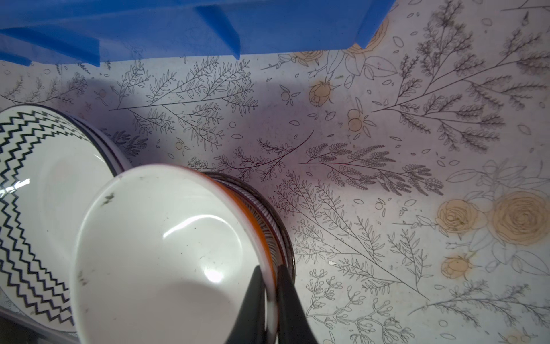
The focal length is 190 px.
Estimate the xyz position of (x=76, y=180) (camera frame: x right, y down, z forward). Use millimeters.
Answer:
(-217, 14, 214)

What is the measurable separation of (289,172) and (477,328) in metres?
0.19

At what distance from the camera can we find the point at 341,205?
17.1 cm

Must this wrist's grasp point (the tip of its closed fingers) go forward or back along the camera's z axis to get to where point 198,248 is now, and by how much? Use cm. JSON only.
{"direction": "forward", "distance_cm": 4.2}

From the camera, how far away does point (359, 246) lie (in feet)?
0.56

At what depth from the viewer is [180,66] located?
190 millimetres

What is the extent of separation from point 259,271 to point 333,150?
0.12m

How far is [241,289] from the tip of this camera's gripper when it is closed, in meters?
0.05

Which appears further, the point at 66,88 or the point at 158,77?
the point at 66,88

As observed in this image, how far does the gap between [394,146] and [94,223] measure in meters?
0.21

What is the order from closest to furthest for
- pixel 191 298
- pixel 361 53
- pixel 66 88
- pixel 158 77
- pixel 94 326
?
pixel 94 326
pixel 191 298
pixel 361 53
pixel 158 77
pixel 66 88

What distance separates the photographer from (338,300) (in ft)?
0.59

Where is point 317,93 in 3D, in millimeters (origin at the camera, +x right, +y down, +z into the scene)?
(39, -60, 166)

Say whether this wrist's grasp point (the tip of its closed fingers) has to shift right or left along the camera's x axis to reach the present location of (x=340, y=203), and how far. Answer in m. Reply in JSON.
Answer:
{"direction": "right", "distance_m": 0.062}

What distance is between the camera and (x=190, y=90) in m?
0.19

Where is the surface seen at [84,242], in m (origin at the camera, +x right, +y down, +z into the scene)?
(-0.103, 0.038, 0.106)

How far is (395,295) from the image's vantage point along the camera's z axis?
16.9 centimetres

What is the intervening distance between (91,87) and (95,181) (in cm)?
9.8

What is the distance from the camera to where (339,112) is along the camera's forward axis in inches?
6.46

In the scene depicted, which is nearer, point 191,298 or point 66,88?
point 191,298

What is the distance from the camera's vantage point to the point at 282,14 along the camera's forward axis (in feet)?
0.36

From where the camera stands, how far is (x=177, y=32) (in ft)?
0.45

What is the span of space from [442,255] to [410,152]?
0.08 meters

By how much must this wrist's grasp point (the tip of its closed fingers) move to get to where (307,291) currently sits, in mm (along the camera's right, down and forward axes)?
(36, 61, 91)

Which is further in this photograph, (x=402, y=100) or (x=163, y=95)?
(x=163, y=95)

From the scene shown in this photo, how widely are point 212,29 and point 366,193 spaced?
0.530 feet

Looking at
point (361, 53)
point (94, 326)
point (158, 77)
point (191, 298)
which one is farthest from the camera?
point (158, 77)
